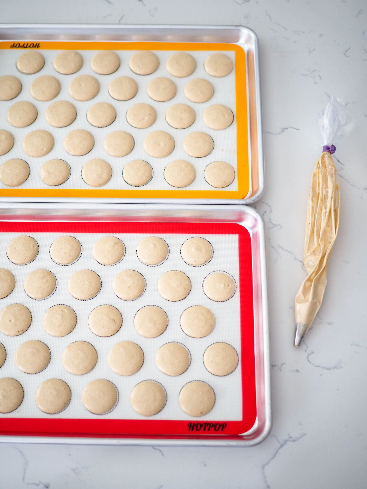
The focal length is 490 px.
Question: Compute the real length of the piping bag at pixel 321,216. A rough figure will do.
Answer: 0.32 m.

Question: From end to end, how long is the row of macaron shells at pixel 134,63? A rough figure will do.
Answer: 0.31 m.

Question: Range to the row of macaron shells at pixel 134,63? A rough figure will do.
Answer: 0.70 m.

